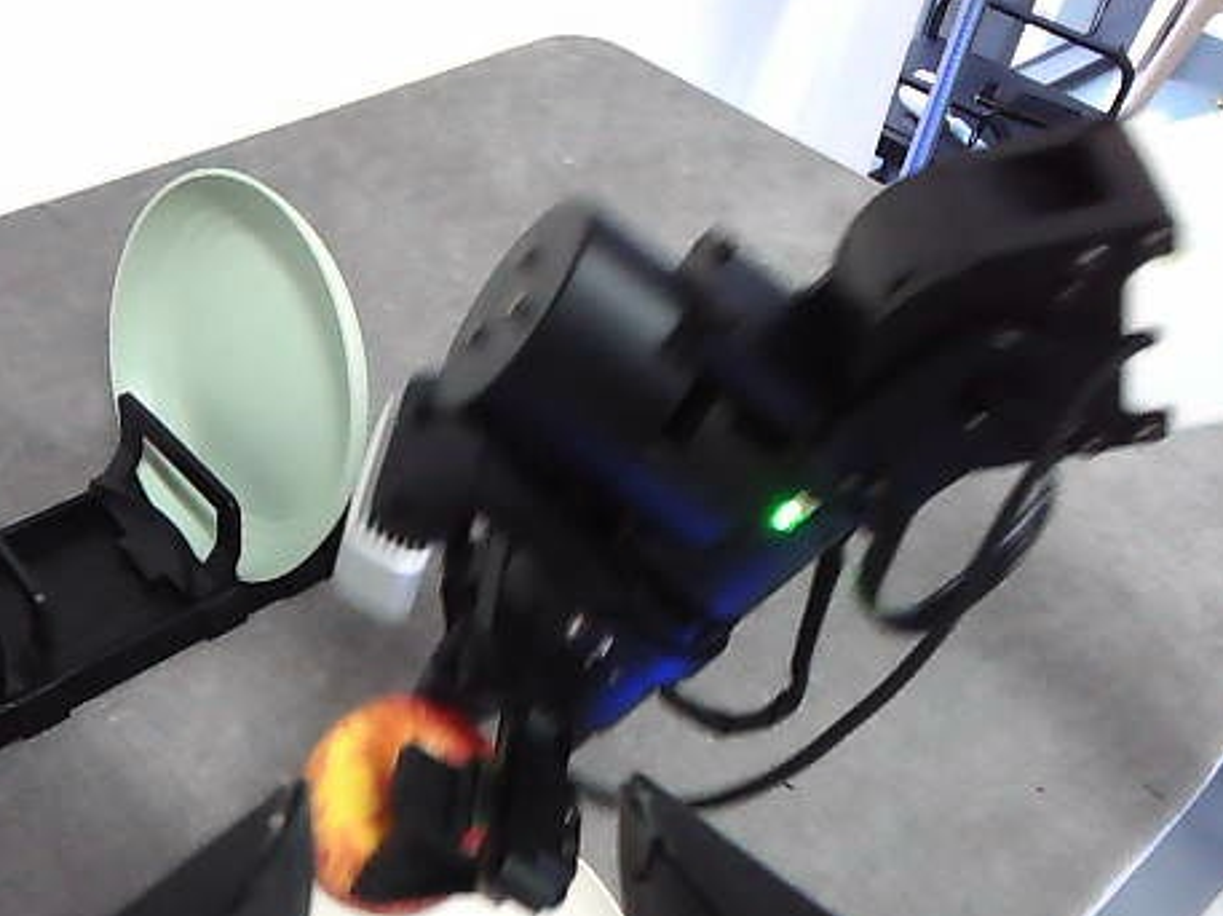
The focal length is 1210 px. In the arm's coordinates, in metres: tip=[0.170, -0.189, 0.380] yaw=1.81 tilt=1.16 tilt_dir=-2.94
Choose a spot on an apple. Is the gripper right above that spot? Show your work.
Apple: pixel (378, 788)
Going straight down, the gripper lands: below the image
Error right in the image ~ -0.010 m
Error up in the image ~ 0.134 m
Image right, in the arm's axes = (cos(yaw), sin(yaw)) = (cos(1.81), sin(1.81)) = (-0.237, 0.972)
Image up, in the arm's axes = (-sin(yaw), cos(yaw)) = (-0.972, -0.237)
Move = error right * image right + error up * image up = -0.010 * (-0.237, 0.972) + 0.134 * (-0.972, -0.237) = (-0.128, -0.041) m
Target = tip + move = (0.170, -0.189) + (-0.128, -0.041) = (0.042, -0.230) m
Length of the move = sqrt((-0.128)**2 + (-0.041)**2) = 0.134 m
Lined up (within 0.02 m)? 0.134 >= 0.02, so no
